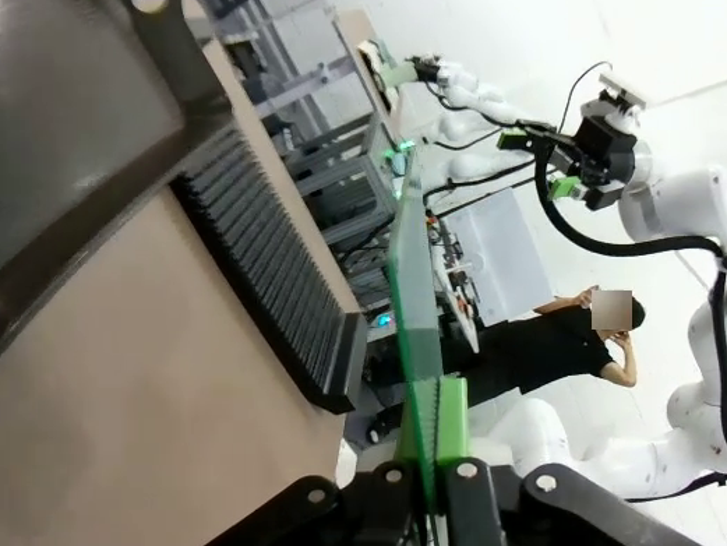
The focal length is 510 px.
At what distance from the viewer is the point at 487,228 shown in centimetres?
258.8

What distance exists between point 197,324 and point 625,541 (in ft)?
1.370

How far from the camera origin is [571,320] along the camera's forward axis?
2.567 meters

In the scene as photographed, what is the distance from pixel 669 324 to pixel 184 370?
165.92 inches

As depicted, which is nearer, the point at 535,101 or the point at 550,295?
the point at 550,295

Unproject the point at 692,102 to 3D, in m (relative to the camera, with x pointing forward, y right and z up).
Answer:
(3.610, 2.871, 1.504)

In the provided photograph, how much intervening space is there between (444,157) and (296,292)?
2495 mm

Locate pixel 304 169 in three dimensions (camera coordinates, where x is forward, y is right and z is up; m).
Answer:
(2.671, -0.317, 0.553)

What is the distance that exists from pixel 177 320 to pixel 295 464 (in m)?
0.205

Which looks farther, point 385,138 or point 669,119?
point 669,119

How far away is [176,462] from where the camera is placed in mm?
351

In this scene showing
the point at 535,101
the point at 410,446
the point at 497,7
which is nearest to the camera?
the point at 410,446

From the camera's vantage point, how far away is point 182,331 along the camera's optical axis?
419 mm

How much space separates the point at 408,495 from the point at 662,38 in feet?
15.042

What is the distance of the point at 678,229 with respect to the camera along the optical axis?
23.48 inches

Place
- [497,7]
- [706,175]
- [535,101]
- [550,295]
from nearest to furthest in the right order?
[706,175] → [550,295] → [497,7] → [535,101]

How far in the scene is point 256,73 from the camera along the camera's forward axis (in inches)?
104.43

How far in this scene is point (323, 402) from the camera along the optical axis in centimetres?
58.8

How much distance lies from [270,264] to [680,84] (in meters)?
4.414

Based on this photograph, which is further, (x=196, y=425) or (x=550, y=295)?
(x=550, y=295)

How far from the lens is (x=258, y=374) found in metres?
0.509

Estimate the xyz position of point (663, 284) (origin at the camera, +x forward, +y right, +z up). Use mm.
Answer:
(4040, 2712, -103)

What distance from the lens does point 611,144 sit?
55.1cm
